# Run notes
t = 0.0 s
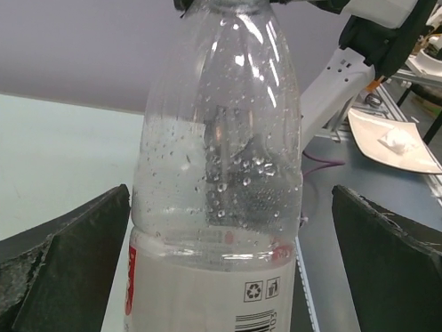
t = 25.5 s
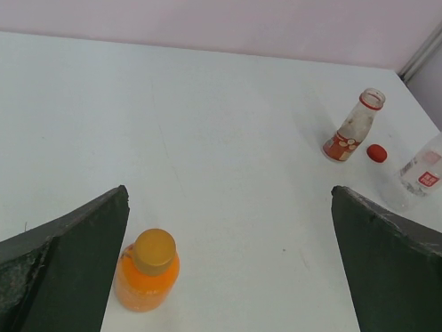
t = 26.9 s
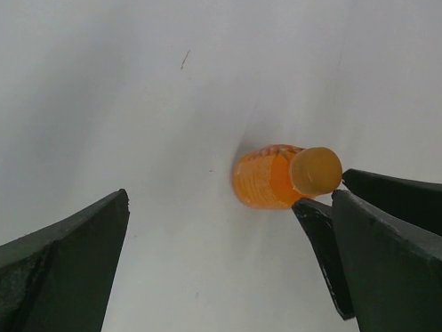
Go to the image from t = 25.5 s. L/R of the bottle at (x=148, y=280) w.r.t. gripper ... left
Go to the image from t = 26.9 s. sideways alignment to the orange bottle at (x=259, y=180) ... right: 3 centimeters
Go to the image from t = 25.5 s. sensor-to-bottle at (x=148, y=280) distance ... 34 centimeters
